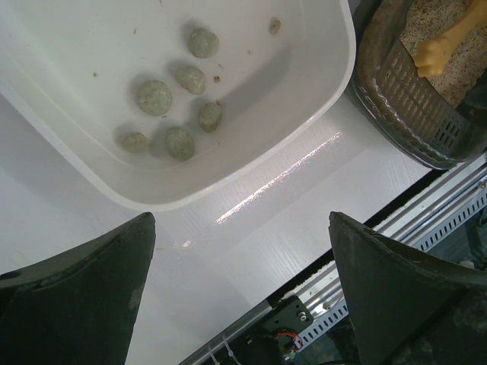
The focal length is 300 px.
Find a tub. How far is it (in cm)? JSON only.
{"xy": [304, 114], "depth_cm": 29.6}
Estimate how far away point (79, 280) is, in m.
0.081
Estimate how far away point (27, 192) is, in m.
0.303
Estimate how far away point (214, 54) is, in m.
0.314
